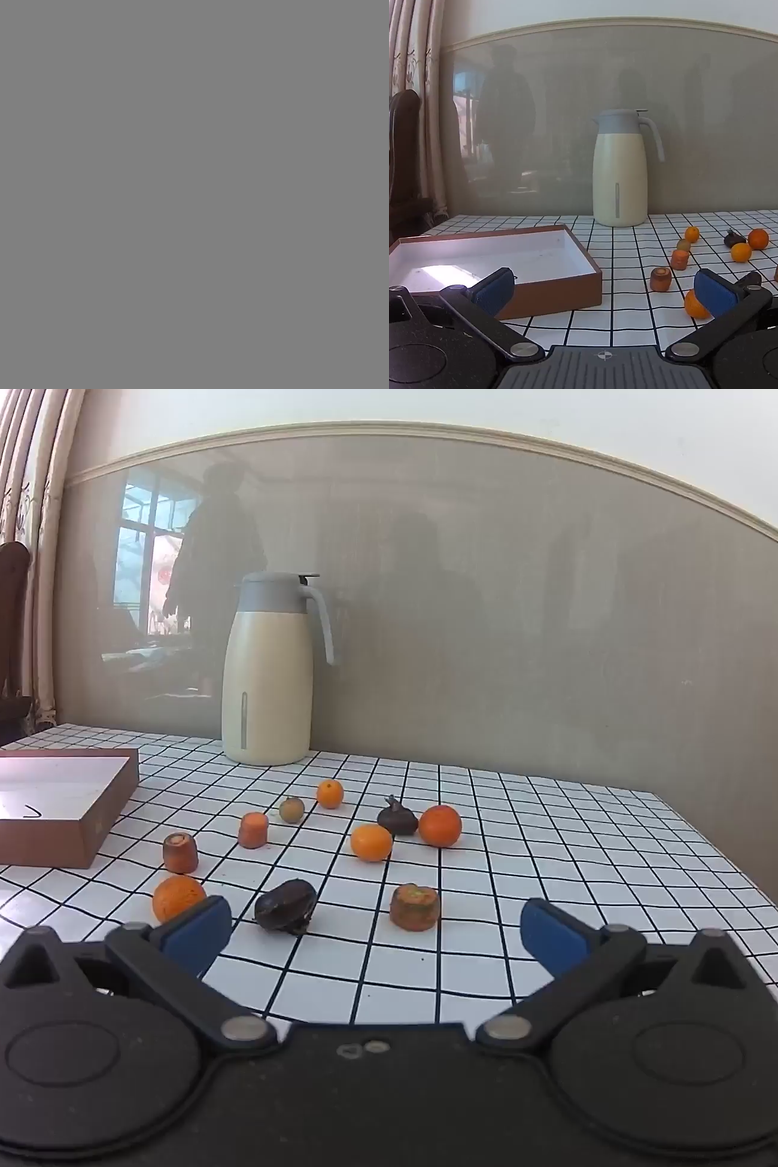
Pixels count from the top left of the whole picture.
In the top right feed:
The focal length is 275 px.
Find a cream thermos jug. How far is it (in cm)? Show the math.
Pixel: (620, 171)
Opposite edges: (627, 227), (630, 109)
Size in pixels = sqrt((630 - 627)**2 + (227 - 109)**2) = 118 px
True size ~ 27.4 cm
Distance from the camera = focal length * true size / size in pixels = 275 * 27.4 / 118 = 63.9 cm
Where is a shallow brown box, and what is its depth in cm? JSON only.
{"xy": [550, 291], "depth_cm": 30.4}
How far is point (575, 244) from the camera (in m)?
0.434
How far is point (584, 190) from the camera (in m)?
0.772
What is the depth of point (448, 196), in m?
0.794
